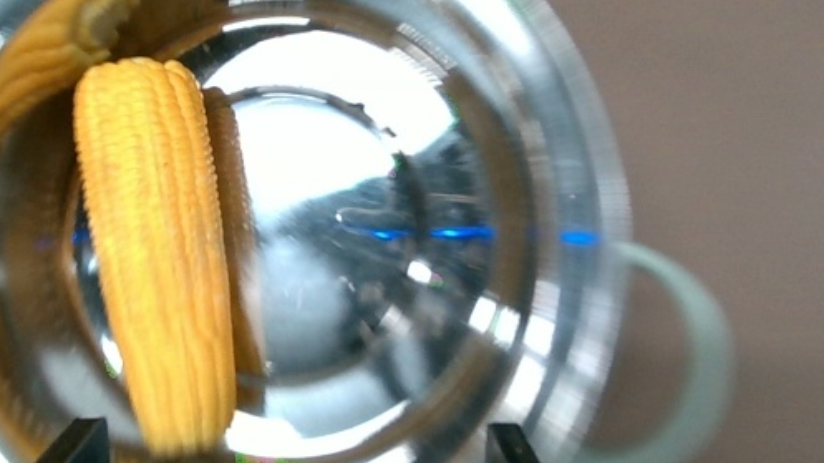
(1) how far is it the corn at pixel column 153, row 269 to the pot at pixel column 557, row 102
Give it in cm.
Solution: about 14.9 cm
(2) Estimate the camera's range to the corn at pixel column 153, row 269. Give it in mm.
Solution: about 232 mm
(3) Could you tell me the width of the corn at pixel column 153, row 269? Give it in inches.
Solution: about 1.8 in
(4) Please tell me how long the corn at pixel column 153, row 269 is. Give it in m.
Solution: about 0.152 m
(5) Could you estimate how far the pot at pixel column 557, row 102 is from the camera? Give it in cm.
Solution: about 18.1 cm
